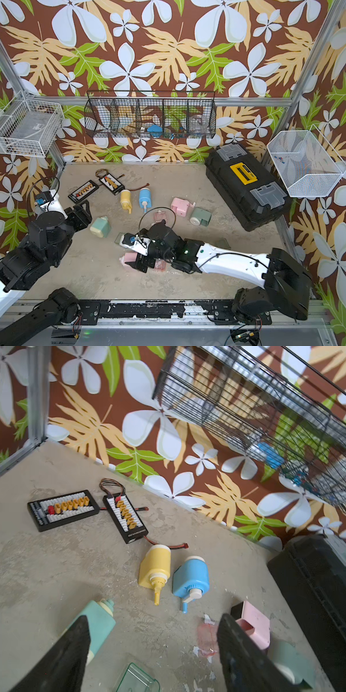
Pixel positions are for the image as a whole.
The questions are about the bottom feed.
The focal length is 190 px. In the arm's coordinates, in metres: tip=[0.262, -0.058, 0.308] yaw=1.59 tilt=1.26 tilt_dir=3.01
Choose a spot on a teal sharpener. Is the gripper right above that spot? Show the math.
Teal sharpener: at (99, 623)
Where the gripper would land: (72, 684)
Gap right in the picture: about 0.010 m
Gap up in the picture: about 0.060 m
Picture right, in the arm's axes = (cos(yaw), sin(yaw)) = (cos(1.59), sin(1.59)) = (-0.019, 1.000)
Picture up, in the arm's axes = (-sin(yaw), cos(yaw)) = (-1.000, -0.019)
Move = gap right * picture right + gap up * picture up = 0.010 * (-0.019, 1.000) + 0.060 * (-1.000, -0.019) = (-0.060, 0.009) m
New position = tip + move = (0.262, -0.058) + (-0.060, 0.009) = (0.202, -0.049) m
Length of the move = sqrt((-0.060)^2 + 0.009^2) = 0.061 m
Lined up (within 0.02 m)? 0.061 >= 0.02, so no
